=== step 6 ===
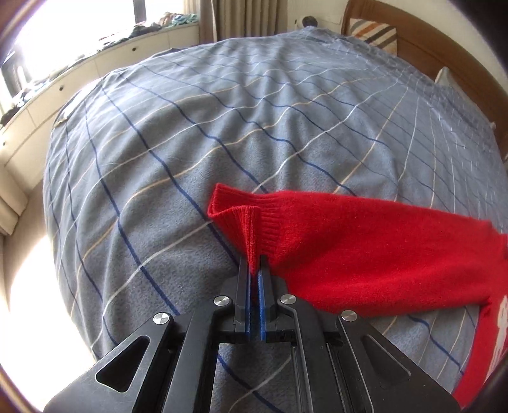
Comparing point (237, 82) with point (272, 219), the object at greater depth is point (237, 82).
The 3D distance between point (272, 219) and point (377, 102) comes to 12.5 inches.
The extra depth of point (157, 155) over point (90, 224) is 1.3 inches.
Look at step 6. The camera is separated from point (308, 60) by 13.1 inches.
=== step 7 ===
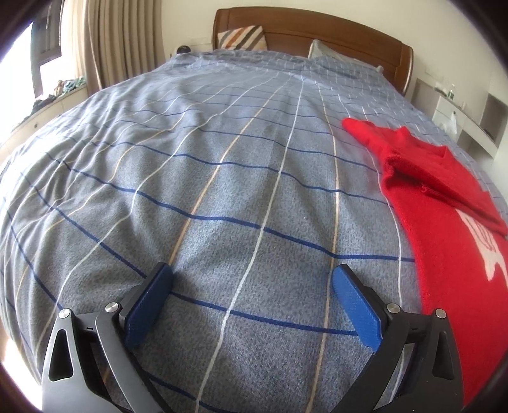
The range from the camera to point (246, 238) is 4.0 inches.
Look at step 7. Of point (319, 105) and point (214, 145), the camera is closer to point (214, 145).
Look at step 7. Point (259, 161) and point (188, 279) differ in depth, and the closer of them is point (188, 279).
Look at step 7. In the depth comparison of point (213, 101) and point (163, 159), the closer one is point (163, 159).
